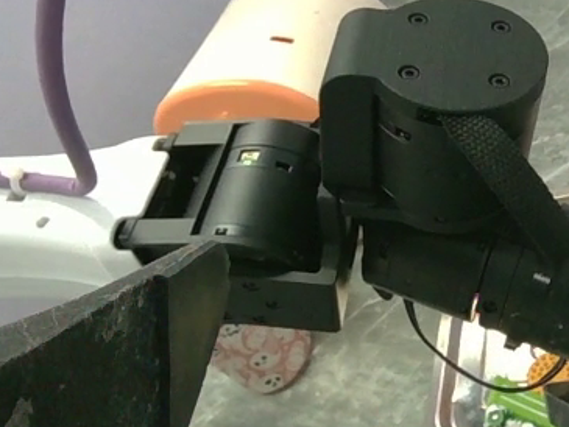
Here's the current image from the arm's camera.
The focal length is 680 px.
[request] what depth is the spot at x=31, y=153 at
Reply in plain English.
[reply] The spot at x=31, y=153 sits 84.4 centimeters from the camera.
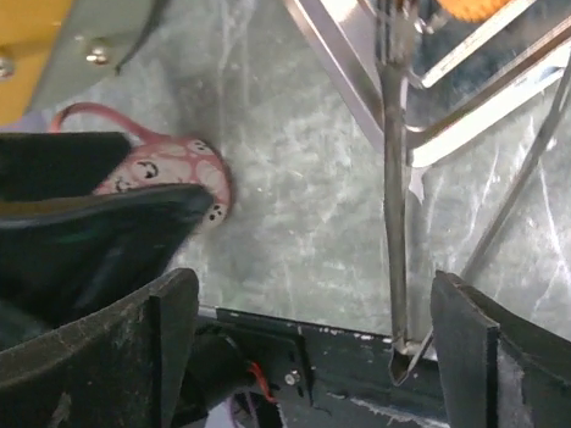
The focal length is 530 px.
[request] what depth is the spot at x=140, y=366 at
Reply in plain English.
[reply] The spot at x=140, y=366 sits 11.3 centimeters from the camera.
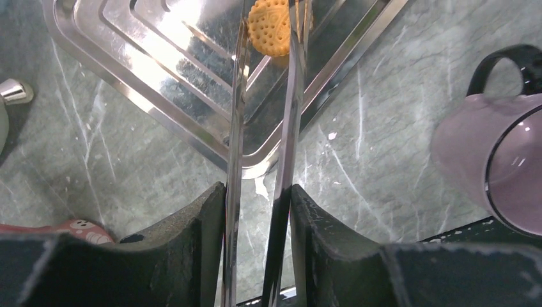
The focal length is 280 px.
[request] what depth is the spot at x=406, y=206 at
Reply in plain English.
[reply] The spot at x=406, y=206 sits 26.6 centimeters from the camera.
